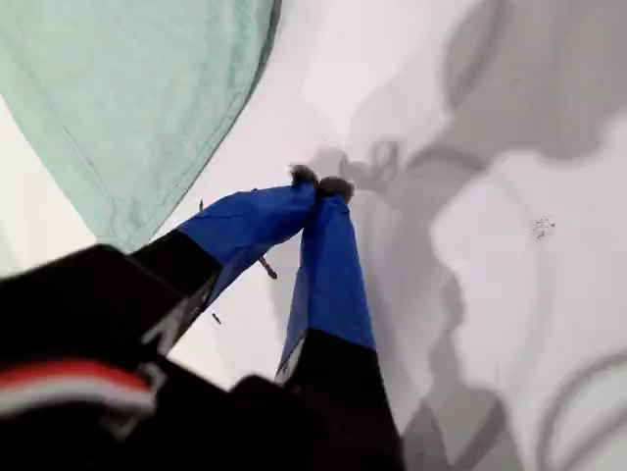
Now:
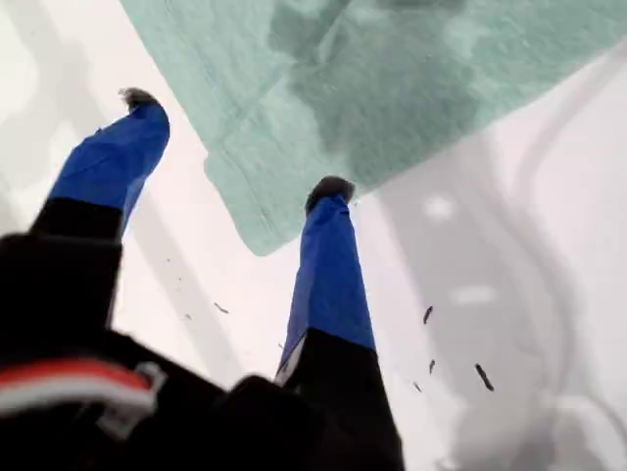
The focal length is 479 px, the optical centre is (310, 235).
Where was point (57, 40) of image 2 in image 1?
out of view
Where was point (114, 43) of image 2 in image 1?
out of view
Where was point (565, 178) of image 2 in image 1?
out of view
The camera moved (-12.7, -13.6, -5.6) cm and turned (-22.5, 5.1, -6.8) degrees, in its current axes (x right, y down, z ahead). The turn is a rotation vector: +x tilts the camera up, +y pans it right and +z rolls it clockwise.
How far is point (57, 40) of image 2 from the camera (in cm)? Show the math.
In image 1: out of view, so can't triangulate
Estimated depth ≈ 33.7 cm
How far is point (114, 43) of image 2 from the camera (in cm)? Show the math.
In image 1: out of view, so can't triangulate
Estimated depth ≈ 30.9 cm
